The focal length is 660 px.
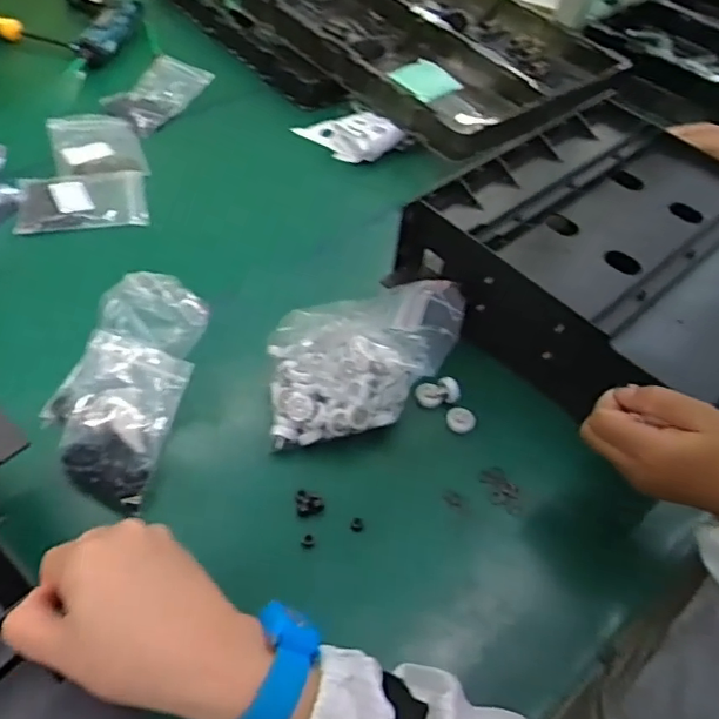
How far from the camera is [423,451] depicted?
1.851ft

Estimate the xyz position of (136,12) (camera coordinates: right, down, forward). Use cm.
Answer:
(-33.6, -52.5, 100.2)

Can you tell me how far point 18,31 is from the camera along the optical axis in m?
0.972

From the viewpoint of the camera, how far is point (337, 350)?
1.927 feet

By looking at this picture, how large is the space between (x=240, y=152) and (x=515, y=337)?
472 millimetres

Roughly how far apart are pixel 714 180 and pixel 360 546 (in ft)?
1.752

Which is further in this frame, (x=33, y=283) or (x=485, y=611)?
(x=33, y=283)

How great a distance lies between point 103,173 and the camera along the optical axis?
78.7cm

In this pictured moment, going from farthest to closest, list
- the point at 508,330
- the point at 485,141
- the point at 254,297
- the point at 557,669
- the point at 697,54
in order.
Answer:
the point at 697,54
the point at 485,141
the point at 254,297
the point at 508,330
the point at 557,669

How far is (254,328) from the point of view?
0.675 m

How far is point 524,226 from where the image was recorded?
606 mm

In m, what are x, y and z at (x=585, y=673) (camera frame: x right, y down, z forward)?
(0.149, 0.207, 0.437)

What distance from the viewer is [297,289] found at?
2.291 ft

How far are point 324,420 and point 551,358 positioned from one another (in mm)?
196

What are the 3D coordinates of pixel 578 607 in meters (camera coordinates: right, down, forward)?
(0.157, 0.179, 0.476)

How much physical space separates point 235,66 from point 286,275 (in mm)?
431

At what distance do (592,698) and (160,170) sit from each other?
76.3cm

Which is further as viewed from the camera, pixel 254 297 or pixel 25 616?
pixel 254 297

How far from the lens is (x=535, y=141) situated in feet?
2.306

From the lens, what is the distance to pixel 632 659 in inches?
22.48

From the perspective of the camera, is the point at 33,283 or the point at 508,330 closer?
the point at 508,330

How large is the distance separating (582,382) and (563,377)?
0.072ft

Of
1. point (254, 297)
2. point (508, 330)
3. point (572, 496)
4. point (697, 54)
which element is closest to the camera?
point (572, 496)
